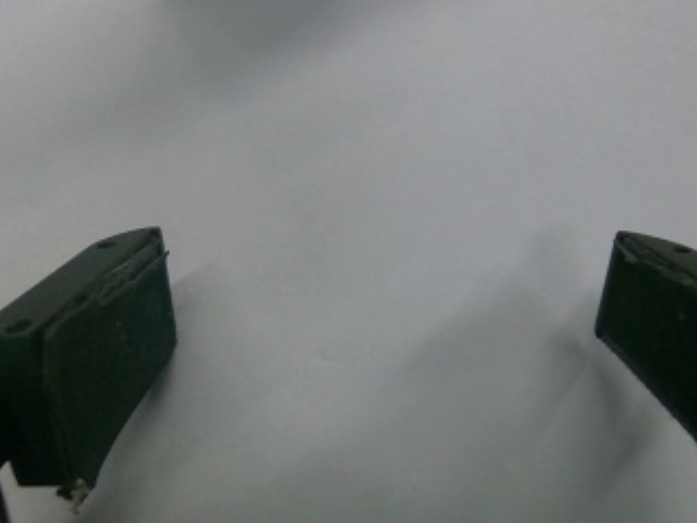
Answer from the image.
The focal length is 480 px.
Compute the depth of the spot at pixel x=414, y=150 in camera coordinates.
Maybe 12.4 cm.
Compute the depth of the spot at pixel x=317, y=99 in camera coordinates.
Maybe 12.9 cm.
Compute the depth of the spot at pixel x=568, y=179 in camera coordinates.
Maybe 12.4 cm.
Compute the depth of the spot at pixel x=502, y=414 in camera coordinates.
Maybe 9.7 cm.
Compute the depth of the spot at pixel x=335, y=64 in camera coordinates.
Maybe 13.5 cm.
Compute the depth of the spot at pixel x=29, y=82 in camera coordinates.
Maybe 12.5 cm.
